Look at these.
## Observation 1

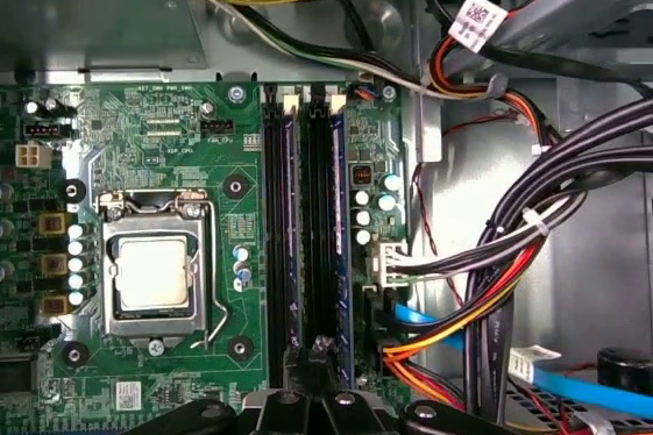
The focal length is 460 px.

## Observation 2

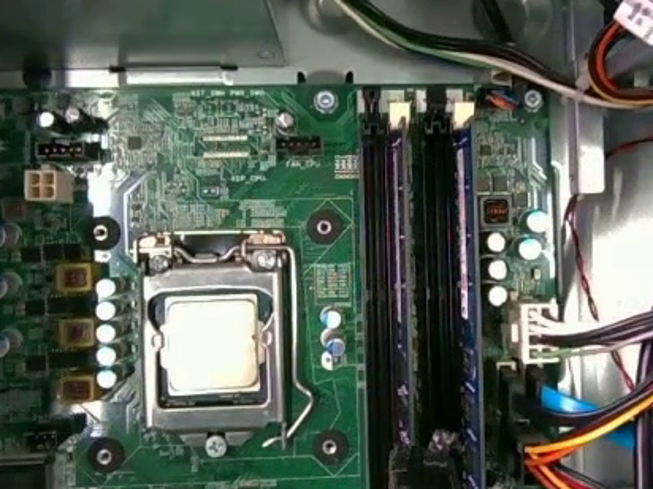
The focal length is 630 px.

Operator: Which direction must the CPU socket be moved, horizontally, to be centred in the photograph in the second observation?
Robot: right
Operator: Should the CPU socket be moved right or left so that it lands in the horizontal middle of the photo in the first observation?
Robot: right
